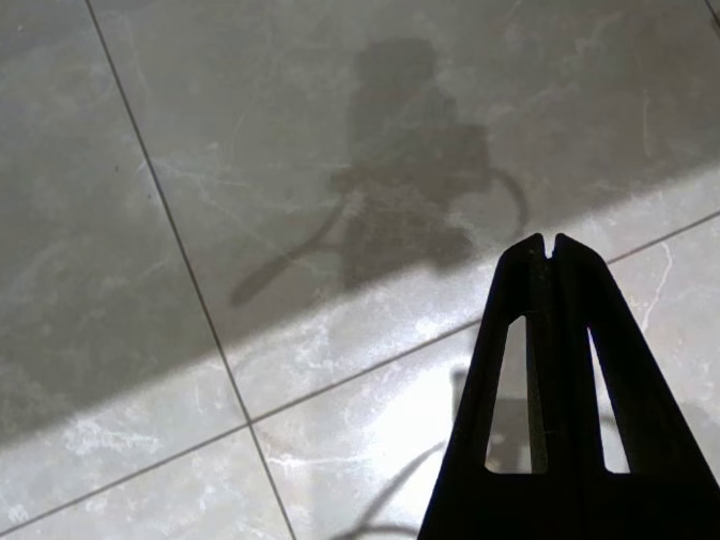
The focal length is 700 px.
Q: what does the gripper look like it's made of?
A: Black plastic
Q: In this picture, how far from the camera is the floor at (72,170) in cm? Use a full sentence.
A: The floor at (72,170) sits 80.1 cm from the camera.
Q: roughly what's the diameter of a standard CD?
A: A standard CD is about 12 cm across.
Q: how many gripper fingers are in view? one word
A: Two
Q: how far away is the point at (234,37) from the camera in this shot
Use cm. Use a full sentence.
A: The z-distance from the camera to the point at (234,37) is 80.6 cm.
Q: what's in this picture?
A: A black gripper is held over a greyish tiled floor with dark shadows and a bright patch of reflected light.
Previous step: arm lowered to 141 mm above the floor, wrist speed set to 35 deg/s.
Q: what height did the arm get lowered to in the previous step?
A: The arm was lowered to 141 mm above the floor.
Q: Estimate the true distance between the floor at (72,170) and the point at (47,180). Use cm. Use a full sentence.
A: The floor at (72,170) and the point at (47,180) sit about 2.7 cm from each other.
